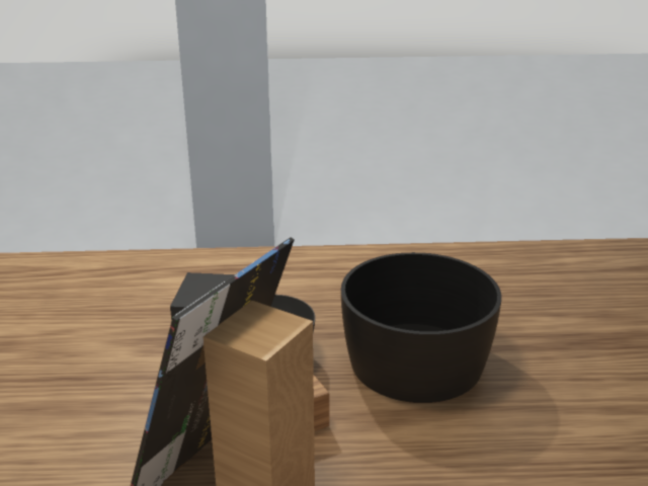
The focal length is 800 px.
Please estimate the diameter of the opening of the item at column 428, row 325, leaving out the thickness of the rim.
162 millimeters
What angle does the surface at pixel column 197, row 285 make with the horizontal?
0°
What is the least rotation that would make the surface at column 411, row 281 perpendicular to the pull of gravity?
84°
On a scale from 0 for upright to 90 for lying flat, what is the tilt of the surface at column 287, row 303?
7°
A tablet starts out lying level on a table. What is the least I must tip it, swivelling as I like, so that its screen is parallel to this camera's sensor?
63°
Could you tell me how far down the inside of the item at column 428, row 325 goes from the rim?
89 millimeters
